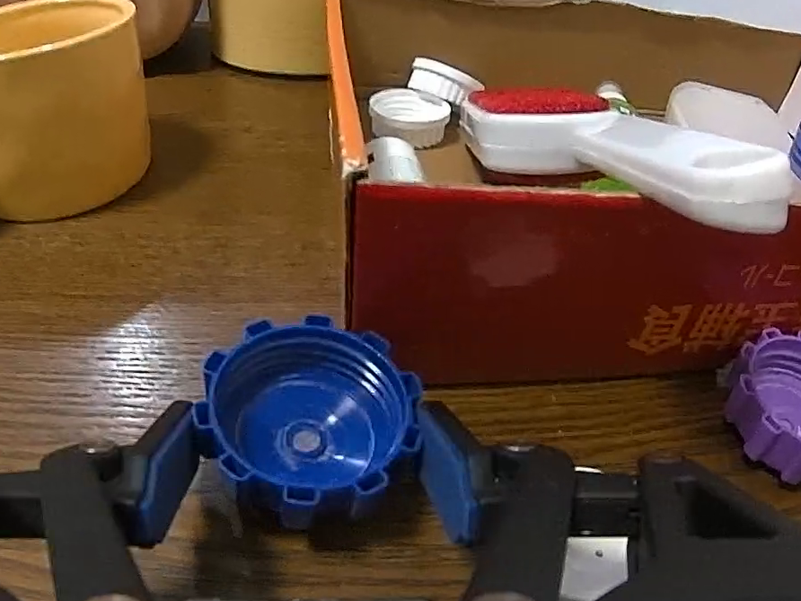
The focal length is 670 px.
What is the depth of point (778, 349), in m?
0.178
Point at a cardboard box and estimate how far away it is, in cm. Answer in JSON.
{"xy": [485, 283], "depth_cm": 17.2}
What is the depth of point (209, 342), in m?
0.218
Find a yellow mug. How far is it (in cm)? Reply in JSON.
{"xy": [36, 89], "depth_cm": 24.3}
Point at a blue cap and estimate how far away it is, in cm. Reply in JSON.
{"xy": [305, 417], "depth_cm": 15.9}
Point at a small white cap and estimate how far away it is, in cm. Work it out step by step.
Position in the image: (400, 113)
Edge pixels: (369, 105), (443, 128)
Apparent size = √((443 − 369)² + (128 − 105)²) = 77 px
Physical size ≈ 3.8 cm
Depth = focal length × physical size / apparent size = 670 × 3.8 / 77 = 33.1 cm
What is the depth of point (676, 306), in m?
0.177
